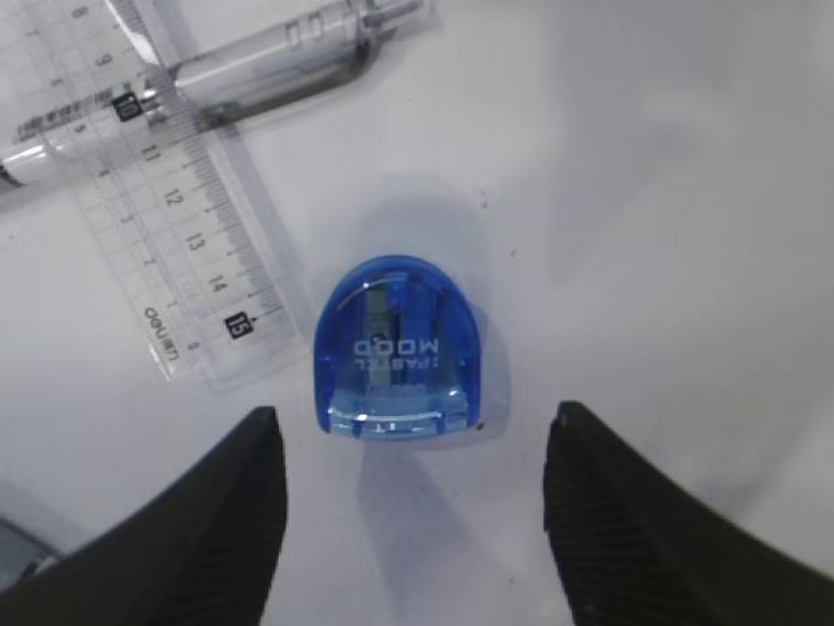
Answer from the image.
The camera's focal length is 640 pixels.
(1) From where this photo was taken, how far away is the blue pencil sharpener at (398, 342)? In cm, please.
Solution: 13.3 centimeters
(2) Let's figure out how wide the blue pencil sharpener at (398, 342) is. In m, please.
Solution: 0.035 meters
